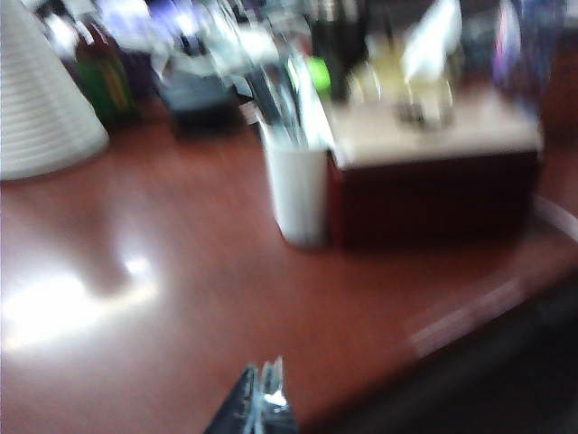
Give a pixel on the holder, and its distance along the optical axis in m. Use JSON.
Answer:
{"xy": [299, 194], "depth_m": 0.316}

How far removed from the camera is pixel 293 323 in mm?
284

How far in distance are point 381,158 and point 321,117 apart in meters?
0.066

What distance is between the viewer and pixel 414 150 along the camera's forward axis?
287 millimetres

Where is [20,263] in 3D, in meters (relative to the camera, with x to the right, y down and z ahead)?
(-0.246, 0.043, 0.371)

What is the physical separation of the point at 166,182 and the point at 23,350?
0.231m

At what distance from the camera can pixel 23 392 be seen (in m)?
0.258

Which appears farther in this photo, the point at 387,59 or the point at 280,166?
the point at 387,59

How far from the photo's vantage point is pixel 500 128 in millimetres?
299

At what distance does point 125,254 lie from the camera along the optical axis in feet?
1.208

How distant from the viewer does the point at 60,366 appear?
0.894 feet

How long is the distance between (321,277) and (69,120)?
1.337 ft

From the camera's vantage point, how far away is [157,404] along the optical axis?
0.243 metres

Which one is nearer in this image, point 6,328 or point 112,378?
point 112,378

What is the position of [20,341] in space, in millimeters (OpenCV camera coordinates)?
(-196, 90, 294)

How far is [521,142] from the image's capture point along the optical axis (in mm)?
287

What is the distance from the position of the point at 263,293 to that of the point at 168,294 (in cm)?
7.5

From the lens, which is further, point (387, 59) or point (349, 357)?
point (387, 59)
